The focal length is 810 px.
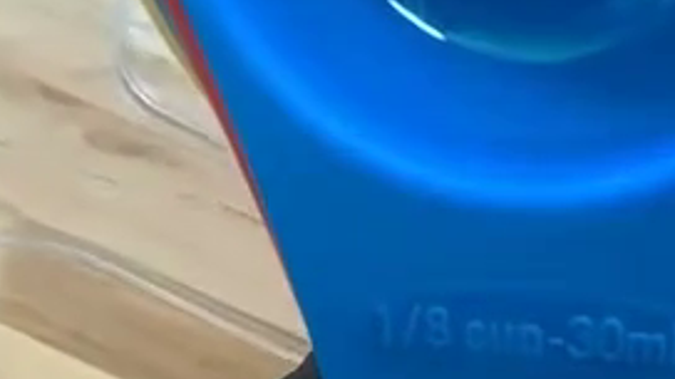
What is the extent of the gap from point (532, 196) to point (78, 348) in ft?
0.865

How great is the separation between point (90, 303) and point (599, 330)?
0.824 feet

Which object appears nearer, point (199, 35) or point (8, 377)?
point (199, 35)

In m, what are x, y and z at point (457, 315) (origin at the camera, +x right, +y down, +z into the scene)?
(0.010, 0.010, 0.065)

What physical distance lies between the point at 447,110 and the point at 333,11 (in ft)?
0.040

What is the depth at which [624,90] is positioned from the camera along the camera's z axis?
0.060m

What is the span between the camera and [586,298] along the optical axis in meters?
0.061

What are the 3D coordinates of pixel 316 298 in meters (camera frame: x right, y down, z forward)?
(-0.002, 0.009, 0.068)

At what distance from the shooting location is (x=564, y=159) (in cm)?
5.9

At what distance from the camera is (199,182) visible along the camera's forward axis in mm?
269

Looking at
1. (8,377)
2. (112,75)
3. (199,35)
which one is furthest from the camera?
(8,377)

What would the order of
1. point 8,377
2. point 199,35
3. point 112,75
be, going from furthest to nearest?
1. point 8,377
2. point 112,75
3. point 199,35

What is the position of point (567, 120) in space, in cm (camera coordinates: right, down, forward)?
(1.8, -0.5, 6.2)

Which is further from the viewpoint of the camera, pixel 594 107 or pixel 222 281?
pixel 222 281

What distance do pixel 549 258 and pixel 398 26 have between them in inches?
0.93

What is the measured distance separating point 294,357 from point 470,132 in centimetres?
22.4

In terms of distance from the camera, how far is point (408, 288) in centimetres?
6.5

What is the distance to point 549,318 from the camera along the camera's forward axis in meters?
0.063

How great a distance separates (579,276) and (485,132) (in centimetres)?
1.3

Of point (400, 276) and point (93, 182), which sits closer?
point (400, 276)

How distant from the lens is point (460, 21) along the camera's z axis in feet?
0.224

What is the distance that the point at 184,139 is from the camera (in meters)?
0.266

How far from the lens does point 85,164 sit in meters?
0.276
